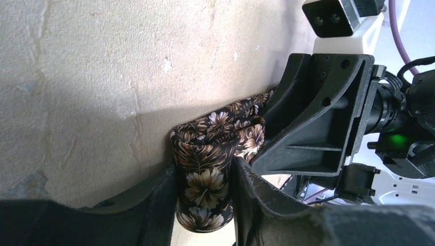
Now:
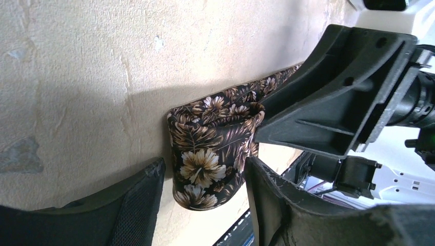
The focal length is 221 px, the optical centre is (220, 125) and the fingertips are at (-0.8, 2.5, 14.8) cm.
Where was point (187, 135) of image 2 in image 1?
[191, 155]
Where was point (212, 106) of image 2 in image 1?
[217, 122]
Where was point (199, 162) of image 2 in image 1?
[205, 183]
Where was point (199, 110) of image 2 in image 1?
[204, 127]
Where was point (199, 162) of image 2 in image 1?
[205, 183]
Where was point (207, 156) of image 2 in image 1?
[213, 175]
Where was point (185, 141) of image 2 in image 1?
[190, 162]
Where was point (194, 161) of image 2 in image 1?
[199, 182]
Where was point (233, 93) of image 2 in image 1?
[236, 108]
